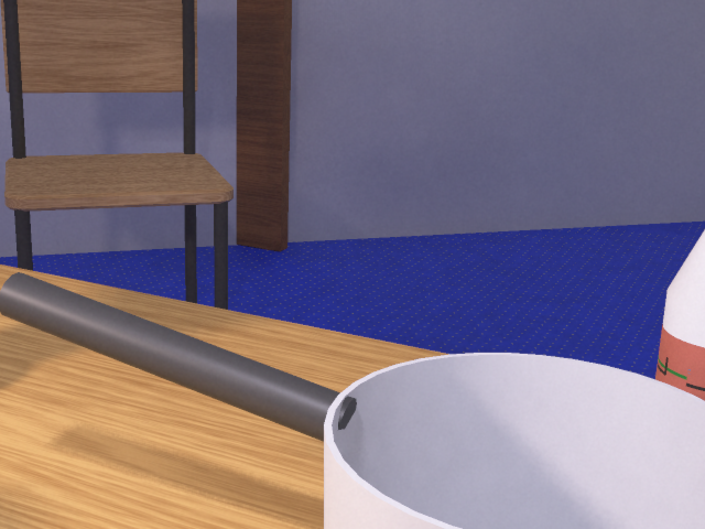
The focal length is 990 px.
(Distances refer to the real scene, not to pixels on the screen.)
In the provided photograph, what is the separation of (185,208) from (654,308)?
1351mm

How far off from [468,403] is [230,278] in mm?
2494

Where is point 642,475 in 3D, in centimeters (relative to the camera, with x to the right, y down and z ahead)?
(13.2, 9.6, 45.6)

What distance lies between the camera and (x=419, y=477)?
1.555ft

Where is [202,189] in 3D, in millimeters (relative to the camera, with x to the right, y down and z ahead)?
(-297, -149, 1959)

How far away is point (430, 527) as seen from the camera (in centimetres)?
32.4

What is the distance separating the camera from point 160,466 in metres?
0.548

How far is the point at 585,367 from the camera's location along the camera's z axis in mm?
463

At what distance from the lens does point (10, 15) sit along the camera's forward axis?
210.5 centimetres

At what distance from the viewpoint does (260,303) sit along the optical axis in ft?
8.929

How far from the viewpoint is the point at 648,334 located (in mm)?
2599

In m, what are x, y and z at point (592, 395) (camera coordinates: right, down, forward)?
(0.111, 0.061, 0.464)

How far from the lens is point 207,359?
1.406ft

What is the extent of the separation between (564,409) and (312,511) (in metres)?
0.139

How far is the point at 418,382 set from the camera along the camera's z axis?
460 millimetres
